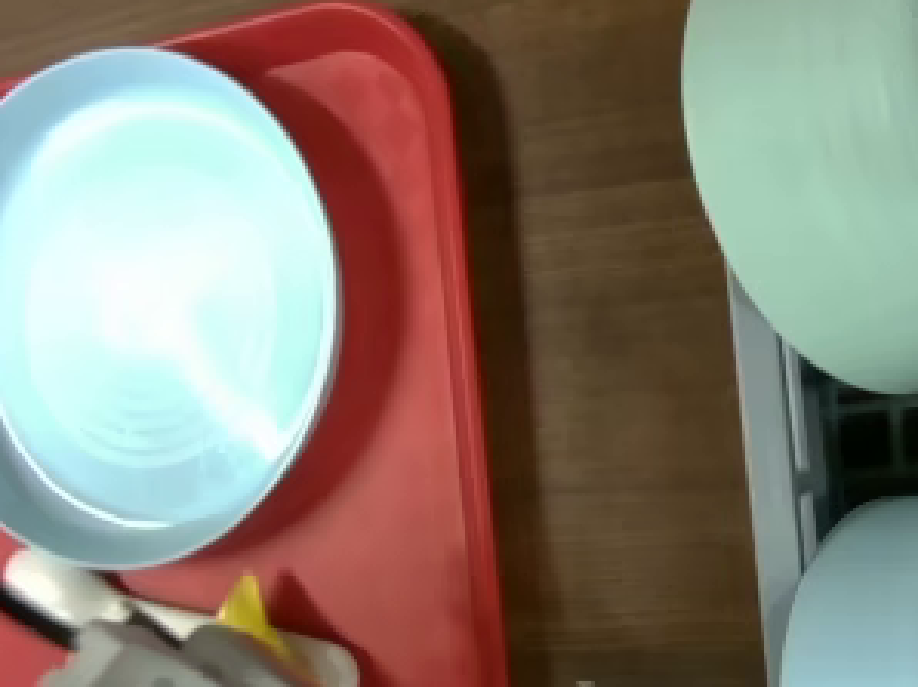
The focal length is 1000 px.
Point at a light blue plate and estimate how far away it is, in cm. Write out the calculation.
Pixel: (124, 288)
Edge pixels: (124, 50), (124, 565)
Span in the image = 565 - 50 = 515 px
True span ≈ 18.4 cm
Depth = focal length * true span / span in the image = 1000 * 18.4 / 515 = 35.7 cm
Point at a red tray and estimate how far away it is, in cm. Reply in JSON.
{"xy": [365, 543], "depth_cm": 34.7}
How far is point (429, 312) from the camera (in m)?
0.340
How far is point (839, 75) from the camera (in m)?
0.177
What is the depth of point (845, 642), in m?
0.192
